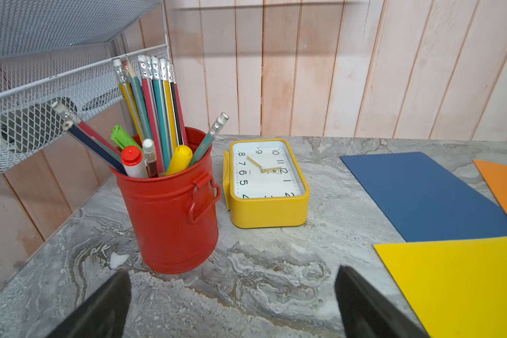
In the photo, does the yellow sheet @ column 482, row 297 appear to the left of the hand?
No
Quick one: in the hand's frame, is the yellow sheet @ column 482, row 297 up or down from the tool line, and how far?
Down by 112 millimetres
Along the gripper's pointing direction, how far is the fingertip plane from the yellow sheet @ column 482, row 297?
Approximately 61 millimetres
